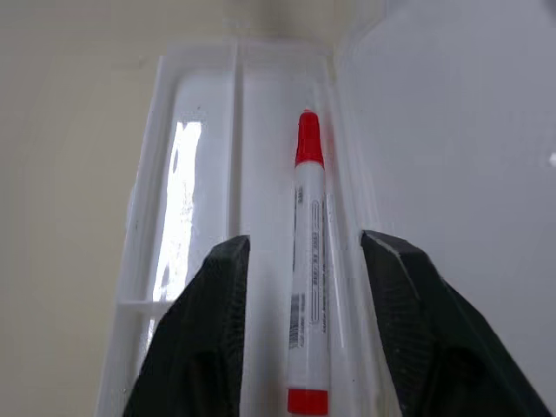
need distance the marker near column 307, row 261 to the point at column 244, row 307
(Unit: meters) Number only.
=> 0.045
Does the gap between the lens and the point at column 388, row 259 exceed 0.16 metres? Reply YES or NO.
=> NO.
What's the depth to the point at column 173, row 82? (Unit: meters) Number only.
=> 0.183
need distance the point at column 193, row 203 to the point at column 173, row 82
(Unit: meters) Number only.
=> 0.077
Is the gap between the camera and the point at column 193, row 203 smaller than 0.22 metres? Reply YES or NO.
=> YES.
